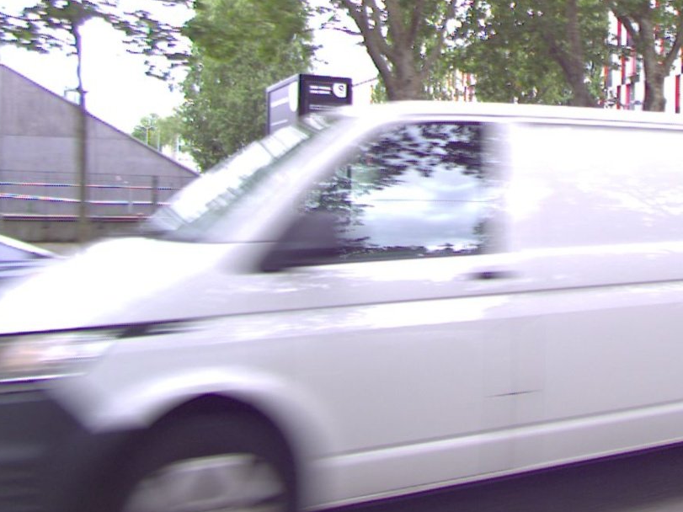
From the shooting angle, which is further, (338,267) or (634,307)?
(634,307)

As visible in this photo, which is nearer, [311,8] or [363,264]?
[363,264]

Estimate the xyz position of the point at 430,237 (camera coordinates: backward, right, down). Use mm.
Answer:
(-3381, 370, -70)

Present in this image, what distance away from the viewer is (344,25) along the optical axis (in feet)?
70.5

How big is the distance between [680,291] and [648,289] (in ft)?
0.65

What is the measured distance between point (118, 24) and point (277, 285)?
16.9 metres

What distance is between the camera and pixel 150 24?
16078 mm

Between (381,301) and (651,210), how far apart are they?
1.48m

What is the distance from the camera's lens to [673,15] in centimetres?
2037

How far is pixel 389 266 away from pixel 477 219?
781 mm

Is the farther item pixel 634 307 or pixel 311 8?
pixel 311 8

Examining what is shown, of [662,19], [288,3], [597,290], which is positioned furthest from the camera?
[662,19]

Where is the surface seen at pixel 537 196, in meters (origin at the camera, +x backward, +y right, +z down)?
(-4.02, 0.98, -0.28)

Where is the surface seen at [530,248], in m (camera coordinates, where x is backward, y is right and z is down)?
(-3.76, 0.88, -0.03)

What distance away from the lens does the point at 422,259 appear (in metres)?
3.50

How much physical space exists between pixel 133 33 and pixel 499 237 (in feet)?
48.2

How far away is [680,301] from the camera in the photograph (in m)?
3.89

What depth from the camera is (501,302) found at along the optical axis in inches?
141

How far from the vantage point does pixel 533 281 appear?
366 centimetres

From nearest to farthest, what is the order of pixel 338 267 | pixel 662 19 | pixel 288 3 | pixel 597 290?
1. pixel 338 267
2. pixel 597 290
3. pixel 288 3
4. pixel 662 19

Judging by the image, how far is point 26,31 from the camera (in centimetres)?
1990

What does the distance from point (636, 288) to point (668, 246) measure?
285mm

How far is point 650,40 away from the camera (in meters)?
21.6
